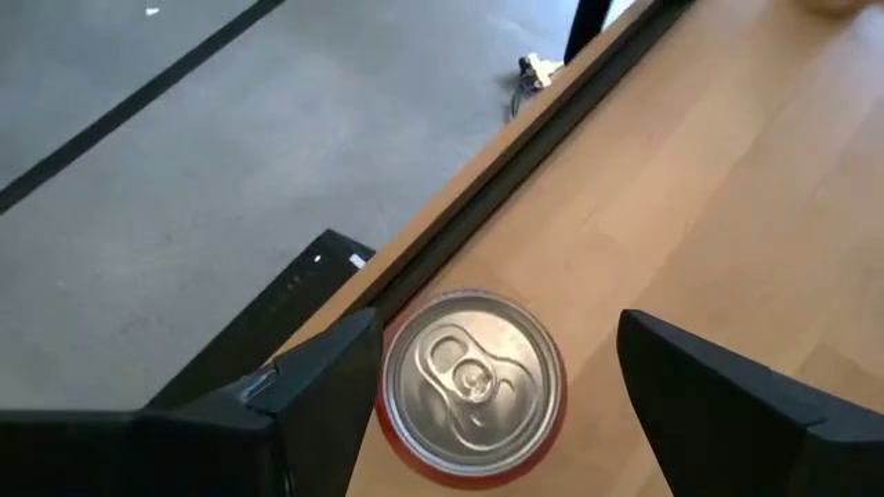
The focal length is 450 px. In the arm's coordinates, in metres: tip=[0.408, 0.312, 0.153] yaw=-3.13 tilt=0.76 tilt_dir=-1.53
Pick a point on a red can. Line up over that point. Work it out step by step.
Red can: at (471, 384)
Where the gripper would land: (483, 352)
Gap right in the image ≈ -0.003 m
Gap up in the image ≈ -0.009 m
Image right, in the arm's axes = (cos(yaw), sin(yaw)) = (cos(-3.13), sin(-3.13)) = (-1.000, -0.012)
Image up, in the arm's axes = (-sin(yaw), cos(yaw)) = (0.012, -1.000)
Move = gap right * image right + gap up * image up = -0.003 * (-1.000, -0.012) + (-0.009) * (0.012, -1.000) = (0.003, 0.009) m
Target = tip + move = (0.408, 0.312) + (0.003, 0.009) = (0.411, 0.321) m
Distance to move = sqrt(0.003^2 + 0.009^2) = 0.009 m
Lined up before the move (within 0.02 m)? 0.009 < 0.02, so yes
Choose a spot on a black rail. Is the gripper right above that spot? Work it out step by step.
Black rail: at (554, 124)
Where the gripper would land: (483, 352)
Gap right in the image ≈ 0.056 m
Gap up in the image ≈ 0.165 m
Image right, in the arm's axes = (cos(yaw), sin(yaw)) = (cos(-3.13), sin(-3.13)) = (-1.000, -0.012)
Image up, in the arm's axes = (-sin(yaw), cos(yaw)) = (0.012, -1.000)
Move = gap right * image right + gap up * image up = 0.056 * (-1.000, -0.012) + 0.165 * (0.012, -1.000) = (-0.054, -0.166) m
Target = tip + move = (0.408, 0.312) + (-0.054, -0.166) = (0.354, 0.146) m
Distance to move = sqrt((-0.054)^2 + (-0.166)^2) = 0.175 m
Lined up (within 0.02 m)? 0.175 >= 0.02, so no
